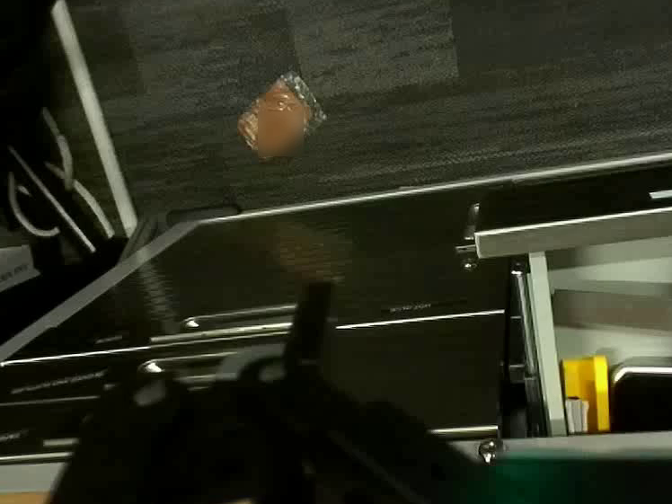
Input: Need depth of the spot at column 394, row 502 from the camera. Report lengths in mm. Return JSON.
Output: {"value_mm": 79}
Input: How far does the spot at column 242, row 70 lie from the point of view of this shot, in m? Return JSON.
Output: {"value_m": 1.387}
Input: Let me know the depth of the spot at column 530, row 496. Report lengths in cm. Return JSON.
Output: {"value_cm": 7.8}
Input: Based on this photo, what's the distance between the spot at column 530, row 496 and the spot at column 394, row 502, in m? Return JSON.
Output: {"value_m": 0.017}
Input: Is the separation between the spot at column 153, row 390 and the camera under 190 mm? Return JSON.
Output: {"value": true}
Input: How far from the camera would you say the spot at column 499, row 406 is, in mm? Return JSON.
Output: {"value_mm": 498}
